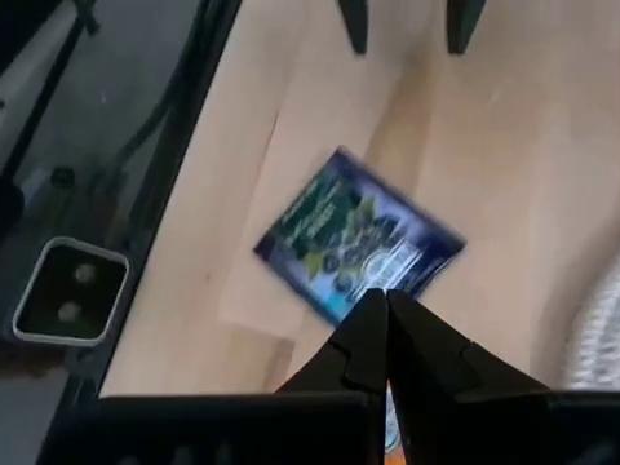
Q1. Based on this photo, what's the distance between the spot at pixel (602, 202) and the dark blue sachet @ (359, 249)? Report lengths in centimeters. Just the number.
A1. 10.2

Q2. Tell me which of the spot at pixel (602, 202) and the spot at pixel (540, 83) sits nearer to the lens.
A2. spot at pixel (602, 202)

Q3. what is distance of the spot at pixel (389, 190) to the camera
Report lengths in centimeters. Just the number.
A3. 19.2

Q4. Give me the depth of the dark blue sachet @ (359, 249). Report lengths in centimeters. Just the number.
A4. 18.6

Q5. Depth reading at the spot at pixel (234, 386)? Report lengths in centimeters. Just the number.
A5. 19.1

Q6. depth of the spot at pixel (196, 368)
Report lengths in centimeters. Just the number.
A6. 20.0

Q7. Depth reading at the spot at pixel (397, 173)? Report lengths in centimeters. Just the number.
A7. 19.5

